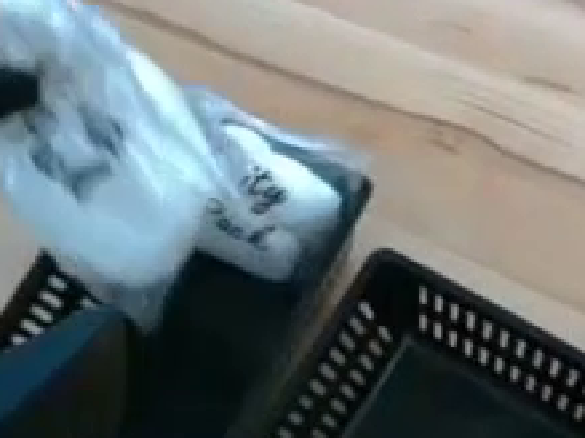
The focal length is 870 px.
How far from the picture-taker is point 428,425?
347 millimetres

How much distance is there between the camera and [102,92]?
254mm

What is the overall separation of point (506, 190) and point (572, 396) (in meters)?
0.10

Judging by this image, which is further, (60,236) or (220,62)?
(220,62)

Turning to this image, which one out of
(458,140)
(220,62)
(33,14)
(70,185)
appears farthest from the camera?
(220,62)

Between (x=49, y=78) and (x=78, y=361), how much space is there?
18.1cm

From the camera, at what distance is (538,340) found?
11.85 inches

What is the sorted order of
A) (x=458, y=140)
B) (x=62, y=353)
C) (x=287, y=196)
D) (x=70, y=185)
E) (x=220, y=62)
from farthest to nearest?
(x=220, y=62)
(x=458, y=140)
(x=287, y=196)
(x=70, y=185)
(x=62, y=353)

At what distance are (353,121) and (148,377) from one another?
0.494 feet

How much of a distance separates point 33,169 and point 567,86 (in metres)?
0.24

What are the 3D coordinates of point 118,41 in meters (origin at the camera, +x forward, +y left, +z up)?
(0.256, 0.050, 0.052)

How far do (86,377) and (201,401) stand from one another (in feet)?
0.95

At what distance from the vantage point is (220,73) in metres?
0.44

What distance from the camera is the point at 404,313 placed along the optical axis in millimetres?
349

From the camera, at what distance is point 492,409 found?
1.127ft

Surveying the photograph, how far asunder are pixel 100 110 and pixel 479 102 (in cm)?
20.5

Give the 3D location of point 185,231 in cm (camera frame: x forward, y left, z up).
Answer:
(26.5, 3.2, -0.4)

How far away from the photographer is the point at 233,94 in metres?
0.44

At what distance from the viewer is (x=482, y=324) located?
31.8 centimetres

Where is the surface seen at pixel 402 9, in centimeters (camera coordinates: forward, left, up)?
(43.2, -5.5, 10.5)

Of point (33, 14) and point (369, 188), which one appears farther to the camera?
point (369, 188)

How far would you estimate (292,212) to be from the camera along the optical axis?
334 mm
